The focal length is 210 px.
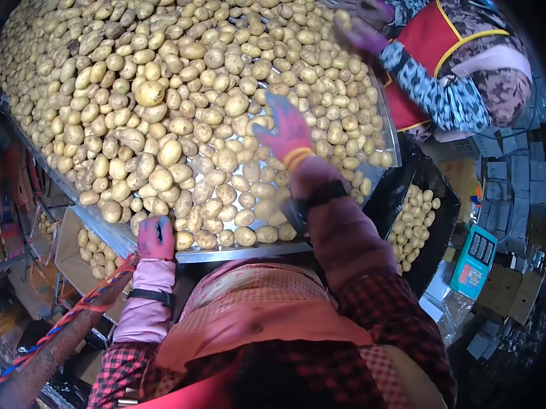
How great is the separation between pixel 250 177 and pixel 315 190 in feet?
0.61

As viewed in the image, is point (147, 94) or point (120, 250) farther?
point (120, 250)

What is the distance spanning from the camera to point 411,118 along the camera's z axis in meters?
0.50

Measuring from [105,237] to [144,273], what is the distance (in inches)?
7.51

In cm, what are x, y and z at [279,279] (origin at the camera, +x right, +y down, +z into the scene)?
(1.4, 14.7, 39.6)

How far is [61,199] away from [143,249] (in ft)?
2.24

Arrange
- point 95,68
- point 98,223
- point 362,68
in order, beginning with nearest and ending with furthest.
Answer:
point 95,68 < point 98,223 < point 362,68

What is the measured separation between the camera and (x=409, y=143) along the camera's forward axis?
1.810 feet

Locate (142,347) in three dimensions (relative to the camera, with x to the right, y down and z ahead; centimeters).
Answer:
(-19.8, 22.6, 22.3)

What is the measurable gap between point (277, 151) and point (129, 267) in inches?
15.43

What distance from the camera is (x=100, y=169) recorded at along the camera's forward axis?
0.34 meters

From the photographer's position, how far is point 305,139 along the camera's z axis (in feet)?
1.31

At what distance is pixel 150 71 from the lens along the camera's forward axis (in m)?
0.33

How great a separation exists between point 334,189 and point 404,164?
37.8cm

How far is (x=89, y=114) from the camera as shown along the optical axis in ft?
0.92

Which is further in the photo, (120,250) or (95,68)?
(120,250)

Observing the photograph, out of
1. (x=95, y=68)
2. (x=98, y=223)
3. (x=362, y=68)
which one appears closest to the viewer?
(x=95, y=68)

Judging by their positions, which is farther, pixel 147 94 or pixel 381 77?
pixel 381 77

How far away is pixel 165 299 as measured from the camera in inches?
14.30

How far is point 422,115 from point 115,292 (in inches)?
33.43

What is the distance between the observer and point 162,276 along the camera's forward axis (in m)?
0.37

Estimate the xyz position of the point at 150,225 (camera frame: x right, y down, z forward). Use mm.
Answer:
(-258, 43, 390)

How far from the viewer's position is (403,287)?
221 mm
